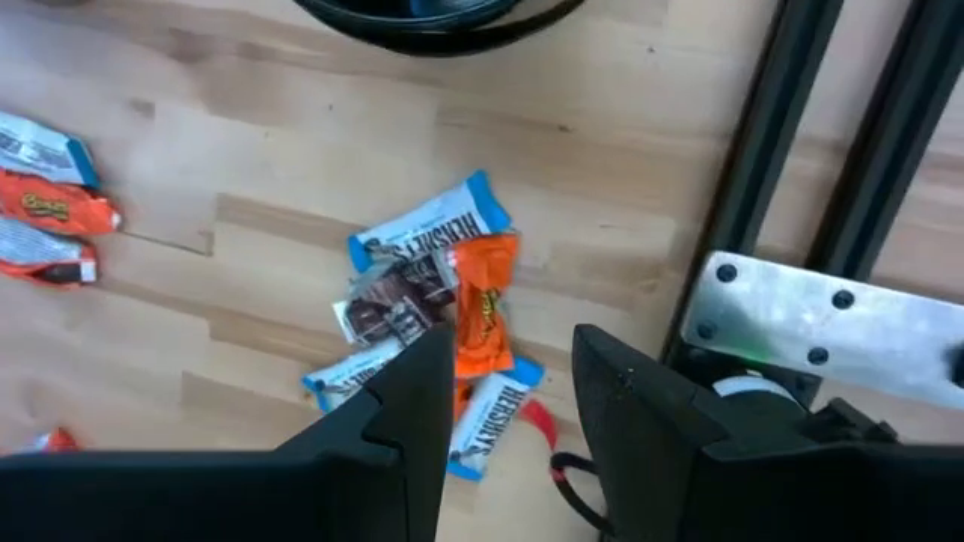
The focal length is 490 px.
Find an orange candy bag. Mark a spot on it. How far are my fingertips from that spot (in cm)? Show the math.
Where the fingertips would meet: at (528, 352), depth: about 10.9 cm
Orange candy bag: at (484, 256), depth: about 26.6 cm
Ahead = object depth - fingertip depth = 26.6 - 10.9 = 15.7 cm
Right of the fingertips: about -0.9 cm
Down from the fingertips: about -2.5 cm
Straight-line distance = sqrt(ahead^2 + right^2 + down^2) = sqrt(15.7^2 + (-0.9)^2 + (-2.5)^2) = 15.9 cm
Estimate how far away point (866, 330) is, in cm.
23.6
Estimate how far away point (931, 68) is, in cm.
21.2
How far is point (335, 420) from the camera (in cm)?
6.5
